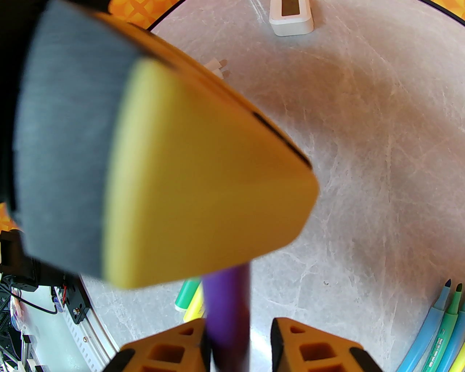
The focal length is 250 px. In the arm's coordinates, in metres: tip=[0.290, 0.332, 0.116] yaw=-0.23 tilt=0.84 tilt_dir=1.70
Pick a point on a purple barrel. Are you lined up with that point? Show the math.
Purple barrel: pixel (228, 309)
Spot straight below the gripper: (240, 320)
Error right in the image ≈ 0.007 m (as if seen from straight overhead; perspective puts the point's pixel left of the landing spot)
Error up in the image ≈ 0.009 m
Image right, in the arm's axes = (cos(yaw), sin(yaw)) = (cos(-0.23), sin(-0.23)) = (0.974, -0.228)
Image up, in the arm's axes = (-sin(yaw), cos(yaw)) = (0.228, 0.974)
Move = error right × image right + error up × image up = 0.007 × (0.974, -0.228) + 0.009 × (0.228, 0.974) = (0.009, 0.007) m
New position = tip + move = (0.290, 0.332) + (0.009, 0.007) = (0.299, 0.339) m
Length of the move = √(0.009² + 0.007²) = 0.011 m
Lined up (within 0.02 m)? 0.011 < 0.02, so yes
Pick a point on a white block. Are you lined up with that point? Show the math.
White block: pixel (291, 15)
Spot straight below the gripper: (240, 320)
Error right in the image ≈ 0.047 m
Error up in the image ≈ 0.308 m
Image right, in the arm's axes = (cos(yaw), sin(yaw)) = (cos(-0.23), sin(-0.23)) = (0.974, -0.228)
Image up, in the arm's axes = (-sin(yaw), cos(yaw)) = (0.228, 0.974)
Move = error right × image right + error up × image up = 0.047 × (0.974, -0.228) + 0.308 × (0.228, 0.974) = (0.116, 0.289) m
New position = tip + move = (0.290, 0.332) + (0.116, 0.289) = (0.406, 0.621) m
Length of the move = √(0.116² + 0.289²) = 0.311 m
Lined up (within 0.02 m)? 0.311 ≥ 0.02, so no
